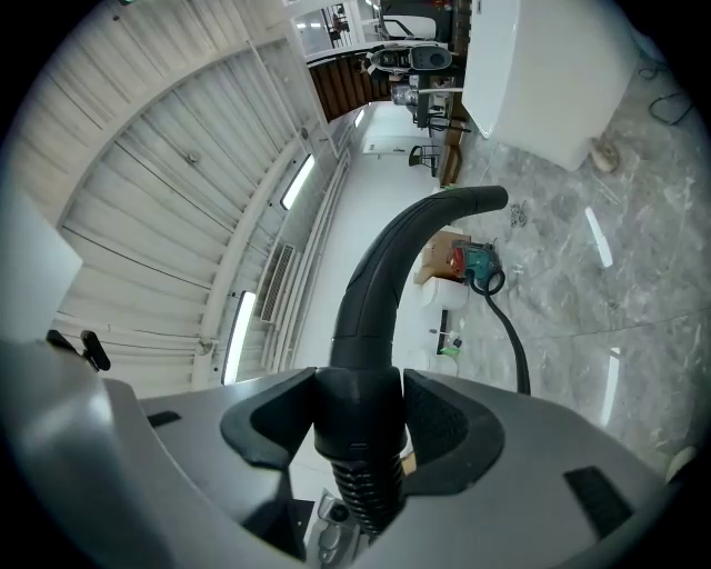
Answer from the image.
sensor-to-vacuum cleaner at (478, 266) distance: 1.36 m
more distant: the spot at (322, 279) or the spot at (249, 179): The spot at (322, 279)
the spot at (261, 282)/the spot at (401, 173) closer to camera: The spot at (261, 282)
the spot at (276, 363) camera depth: 2.38 m
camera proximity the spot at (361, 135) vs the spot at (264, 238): The spot at (264, 238)
